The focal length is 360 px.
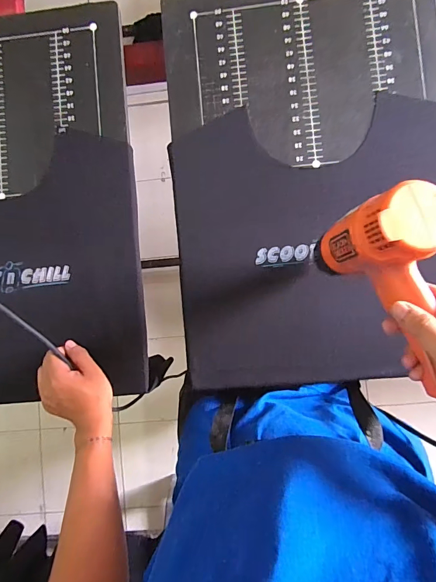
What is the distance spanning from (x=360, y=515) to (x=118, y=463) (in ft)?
4.329

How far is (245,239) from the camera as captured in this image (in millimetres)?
531

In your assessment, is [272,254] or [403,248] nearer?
[403,248]

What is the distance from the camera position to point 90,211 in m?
0.534

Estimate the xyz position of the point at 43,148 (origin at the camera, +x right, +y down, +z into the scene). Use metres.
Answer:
(-0.269, -0.219, 0.534)

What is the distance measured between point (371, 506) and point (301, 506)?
6.9cm

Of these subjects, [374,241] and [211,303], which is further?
[211,303]

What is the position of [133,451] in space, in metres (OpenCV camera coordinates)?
(-0.337, 0.626, 1.448)

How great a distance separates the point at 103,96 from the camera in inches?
21.06

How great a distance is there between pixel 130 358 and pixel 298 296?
259mm

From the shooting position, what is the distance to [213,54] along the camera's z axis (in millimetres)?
536

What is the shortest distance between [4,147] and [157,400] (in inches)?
45.84

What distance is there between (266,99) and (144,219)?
0.418 metres

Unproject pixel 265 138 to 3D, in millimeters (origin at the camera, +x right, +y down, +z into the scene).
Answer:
(69, -226, 534)

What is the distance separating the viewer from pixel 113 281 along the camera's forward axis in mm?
527

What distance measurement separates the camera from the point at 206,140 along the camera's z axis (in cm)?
53.2

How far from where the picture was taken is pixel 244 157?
1.750 ft

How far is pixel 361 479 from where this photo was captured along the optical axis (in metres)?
0.343

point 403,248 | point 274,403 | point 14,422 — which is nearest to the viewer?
point 403,248

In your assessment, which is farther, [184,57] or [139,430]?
[139,430]

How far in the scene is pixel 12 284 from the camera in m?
0.533

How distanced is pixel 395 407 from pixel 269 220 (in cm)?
42.5

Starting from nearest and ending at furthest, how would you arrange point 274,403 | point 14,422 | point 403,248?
point 403,248 < point 274,403 < point 14,422
